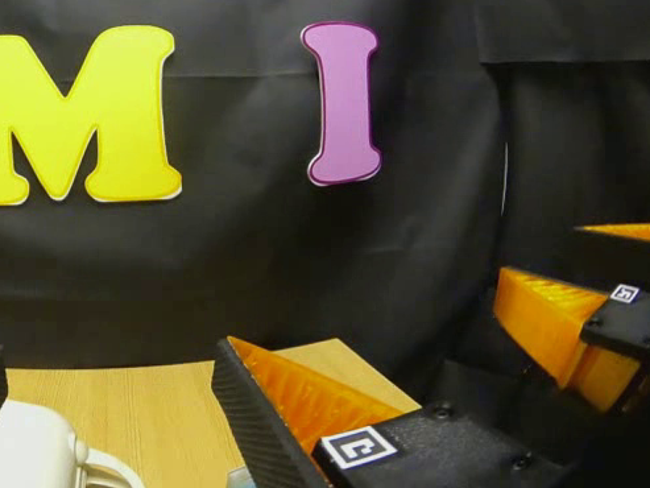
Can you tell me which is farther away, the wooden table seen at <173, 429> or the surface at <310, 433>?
The wooden table seen at <173, 429>
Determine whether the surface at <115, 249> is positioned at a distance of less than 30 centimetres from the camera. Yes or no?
No
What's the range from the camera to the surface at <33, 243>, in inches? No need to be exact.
Approximately 19 inches
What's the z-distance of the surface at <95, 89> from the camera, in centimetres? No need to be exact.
Approximately 48 centimetres
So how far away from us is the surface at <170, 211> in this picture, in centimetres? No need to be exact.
Approximately 58 centimetres
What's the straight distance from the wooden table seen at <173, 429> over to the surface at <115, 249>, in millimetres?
Approximately 317 millimetres
